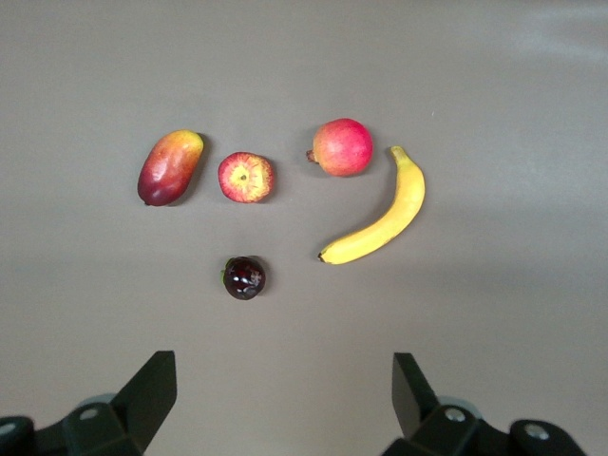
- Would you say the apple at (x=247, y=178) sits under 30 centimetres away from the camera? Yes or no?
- no
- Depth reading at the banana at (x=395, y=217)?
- 49.4 centimetres
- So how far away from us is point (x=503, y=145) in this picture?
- 50.9 centimetres
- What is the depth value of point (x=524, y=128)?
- 50.3 centimetres
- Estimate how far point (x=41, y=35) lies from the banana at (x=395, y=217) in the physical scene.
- 58.8 centimetres
